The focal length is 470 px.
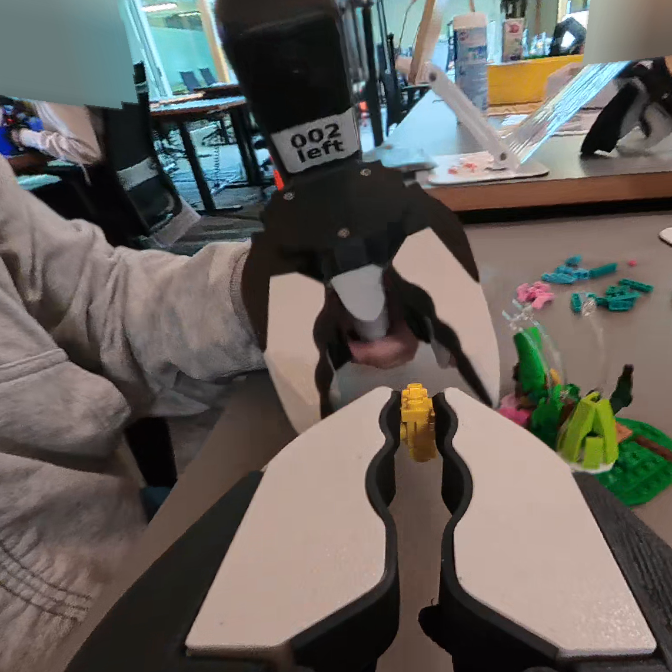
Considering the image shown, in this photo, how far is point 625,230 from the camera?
56.2cm

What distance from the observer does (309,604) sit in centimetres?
6.5

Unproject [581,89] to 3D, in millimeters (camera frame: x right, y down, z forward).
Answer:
(346, -331, 678)

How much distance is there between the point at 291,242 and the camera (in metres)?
0.242

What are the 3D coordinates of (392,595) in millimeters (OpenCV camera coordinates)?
(9, 40, 66)

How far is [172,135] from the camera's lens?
546.4 cm

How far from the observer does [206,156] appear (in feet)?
18.637

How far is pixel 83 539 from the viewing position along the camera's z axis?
1.037ft

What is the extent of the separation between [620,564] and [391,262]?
17.5 cm

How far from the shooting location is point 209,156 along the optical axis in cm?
568.7

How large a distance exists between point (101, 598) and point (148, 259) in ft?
0.890

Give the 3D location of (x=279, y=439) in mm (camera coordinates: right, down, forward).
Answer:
(-35, 73, 320)

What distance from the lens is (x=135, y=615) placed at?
0.068 m

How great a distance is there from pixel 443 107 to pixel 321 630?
175.7 cm

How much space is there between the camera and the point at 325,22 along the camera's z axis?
0.640 feet
